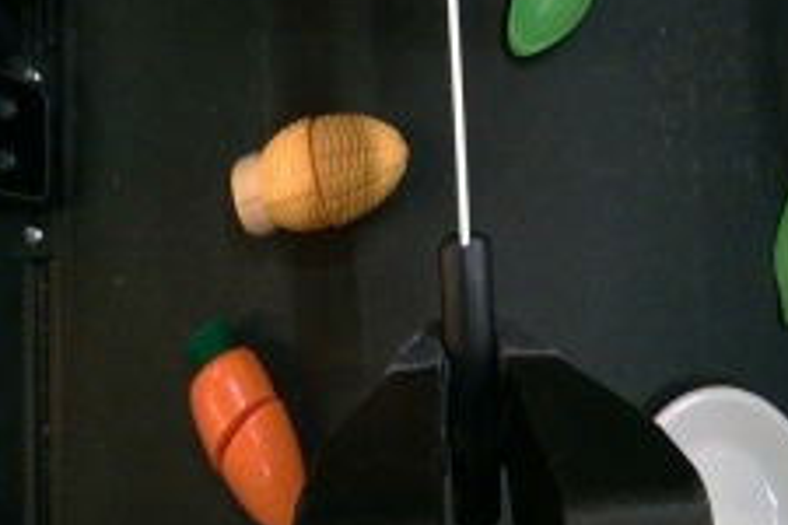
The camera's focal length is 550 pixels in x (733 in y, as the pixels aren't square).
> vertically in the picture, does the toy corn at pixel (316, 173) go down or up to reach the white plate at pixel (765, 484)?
down
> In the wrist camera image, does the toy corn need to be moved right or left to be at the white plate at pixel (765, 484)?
right
